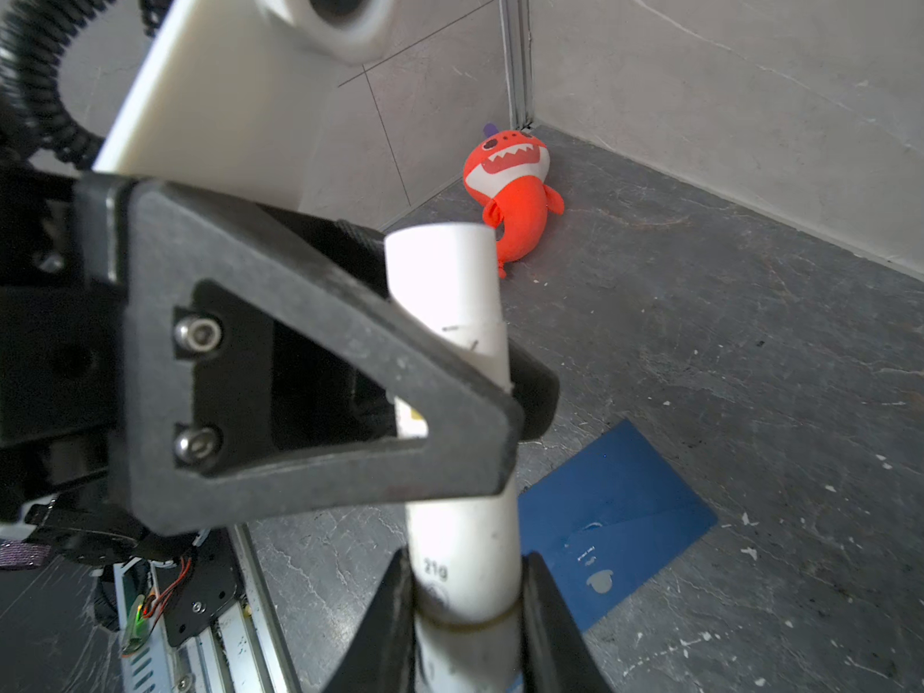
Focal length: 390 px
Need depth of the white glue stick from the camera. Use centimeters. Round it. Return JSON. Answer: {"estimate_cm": 7}
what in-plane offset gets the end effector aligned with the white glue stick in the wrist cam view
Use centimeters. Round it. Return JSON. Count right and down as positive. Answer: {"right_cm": 0, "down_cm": -7}
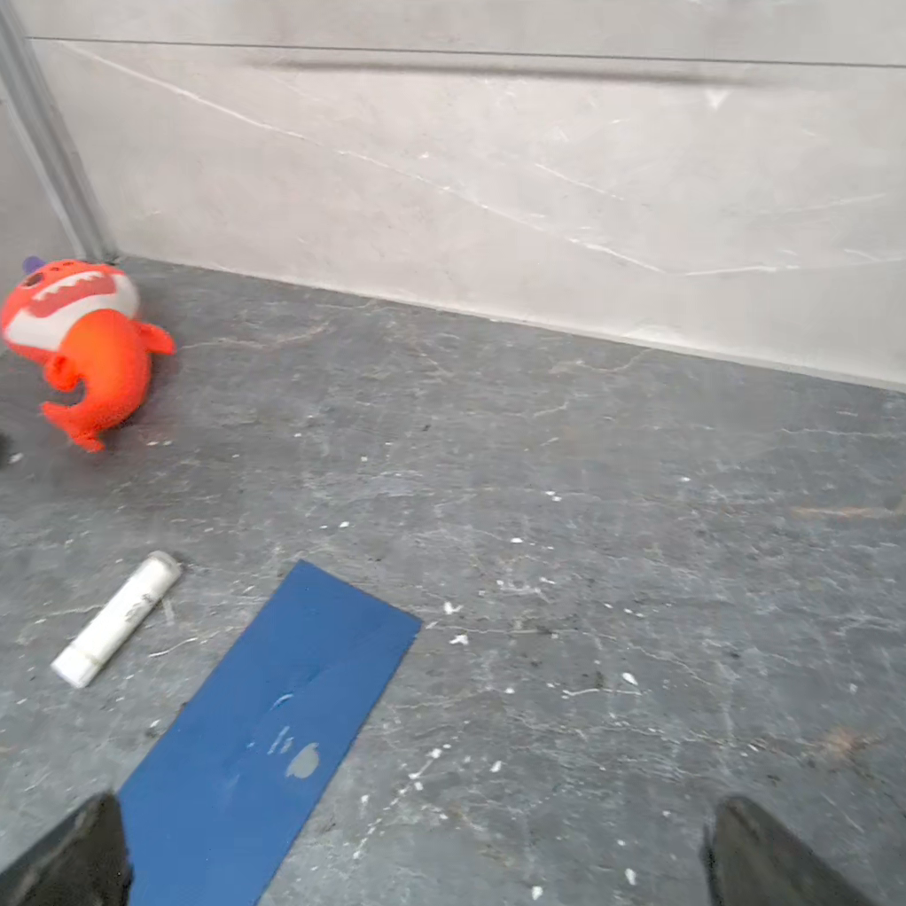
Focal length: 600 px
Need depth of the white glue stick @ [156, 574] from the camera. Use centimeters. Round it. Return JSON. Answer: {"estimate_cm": 44}
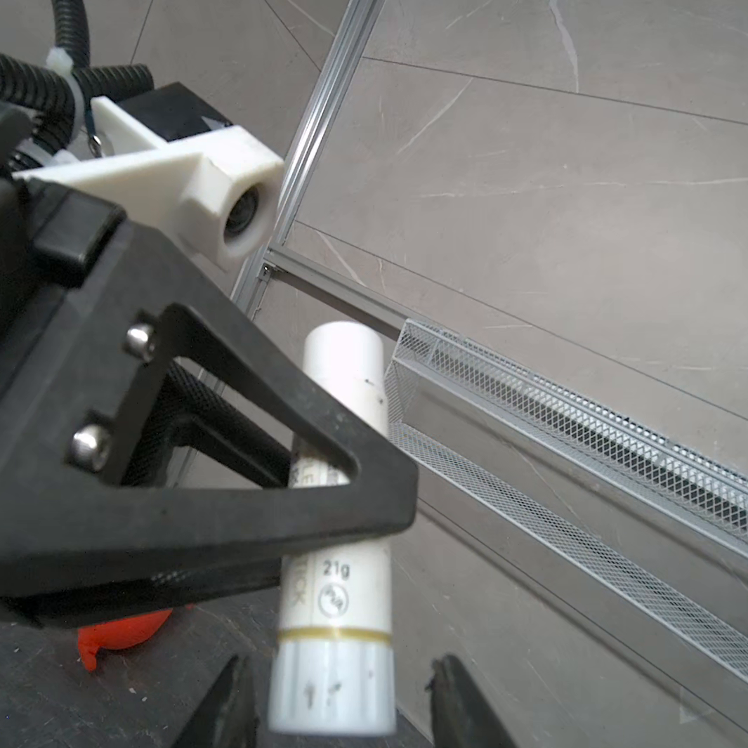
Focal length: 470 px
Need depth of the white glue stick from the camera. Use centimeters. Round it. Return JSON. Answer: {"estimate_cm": 9}
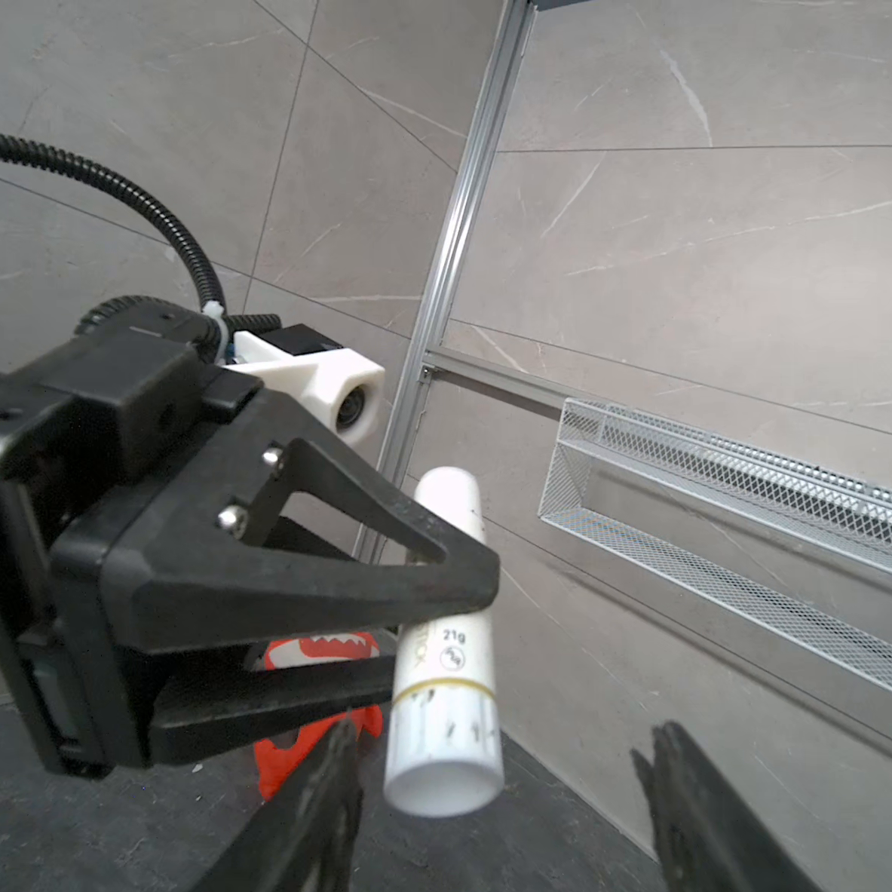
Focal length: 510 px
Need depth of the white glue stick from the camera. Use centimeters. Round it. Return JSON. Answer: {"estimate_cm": 10}
